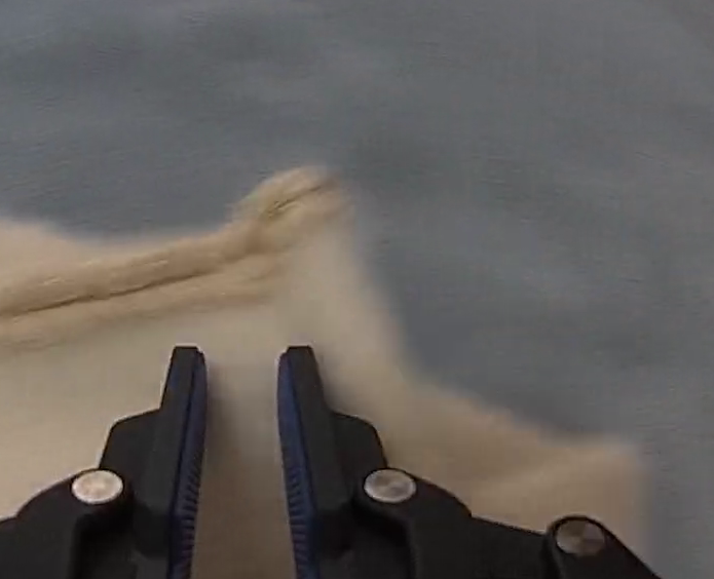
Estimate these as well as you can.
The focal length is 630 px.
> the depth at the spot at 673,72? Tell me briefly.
7.4 inches.
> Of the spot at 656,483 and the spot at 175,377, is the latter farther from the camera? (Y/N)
N.
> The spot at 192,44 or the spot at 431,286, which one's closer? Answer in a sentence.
That would be the spot at 431,286.
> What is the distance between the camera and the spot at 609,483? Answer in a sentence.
Its depth is about 4.6 inches.
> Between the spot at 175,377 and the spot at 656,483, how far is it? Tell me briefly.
About 4.3 inches, straight-line.
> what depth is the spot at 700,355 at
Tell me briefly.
Roughly 5.6 inches from the viewpoint.
